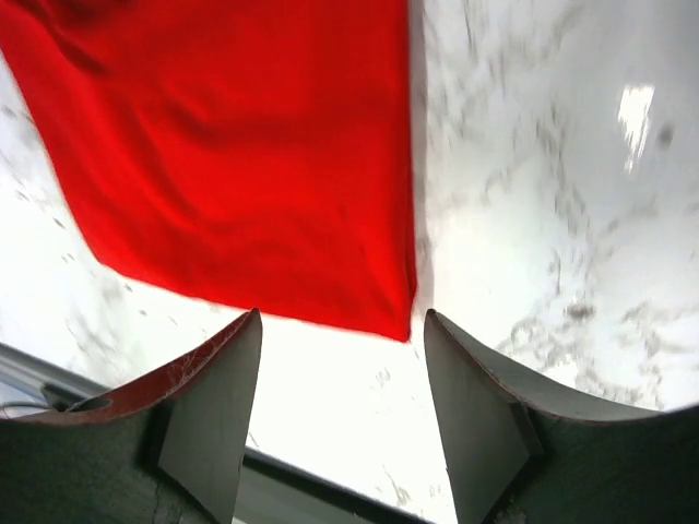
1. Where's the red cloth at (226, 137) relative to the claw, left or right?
Left.
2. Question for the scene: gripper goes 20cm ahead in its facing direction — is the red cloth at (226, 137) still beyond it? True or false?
False.
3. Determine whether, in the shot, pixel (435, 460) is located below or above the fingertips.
Below.
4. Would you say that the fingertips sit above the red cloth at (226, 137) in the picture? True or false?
False.
